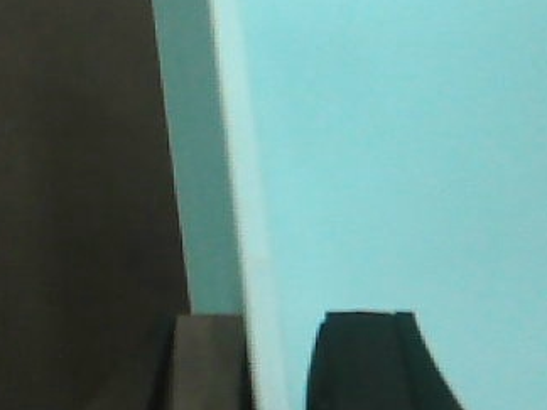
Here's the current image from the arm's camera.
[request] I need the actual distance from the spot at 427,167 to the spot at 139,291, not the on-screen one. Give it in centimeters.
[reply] 34 centimeters
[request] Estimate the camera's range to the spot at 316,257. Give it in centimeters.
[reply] 22 centimeters
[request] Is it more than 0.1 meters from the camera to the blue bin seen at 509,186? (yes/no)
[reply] yes
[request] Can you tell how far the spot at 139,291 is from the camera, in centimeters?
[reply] 53 centimeters
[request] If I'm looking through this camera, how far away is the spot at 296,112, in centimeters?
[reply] 23 centimeters
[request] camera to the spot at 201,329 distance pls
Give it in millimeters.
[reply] 113 millimeters
